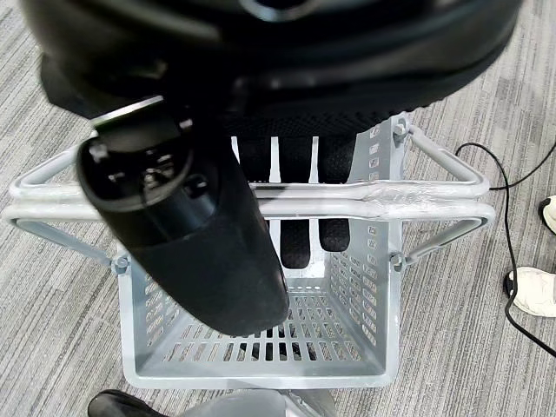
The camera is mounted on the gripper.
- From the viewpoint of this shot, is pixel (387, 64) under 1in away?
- Nope.
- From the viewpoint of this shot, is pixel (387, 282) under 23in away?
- Yep.
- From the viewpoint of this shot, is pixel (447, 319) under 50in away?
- Yep.
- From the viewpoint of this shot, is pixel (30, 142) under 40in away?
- Yep.
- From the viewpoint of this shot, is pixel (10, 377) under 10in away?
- Nope.
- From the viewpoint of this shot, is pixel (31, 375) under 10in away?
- Nope.
